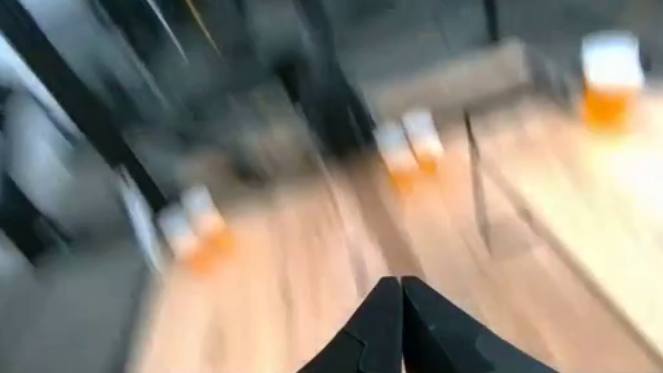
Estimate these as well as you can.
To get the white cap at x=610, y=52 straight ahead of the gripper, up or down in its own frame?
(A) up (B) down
A

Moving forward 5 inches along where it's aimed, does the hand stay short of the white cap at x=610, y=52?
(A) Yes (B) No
A

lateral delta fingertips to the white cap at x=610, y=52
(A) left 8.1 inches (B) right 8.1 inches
B

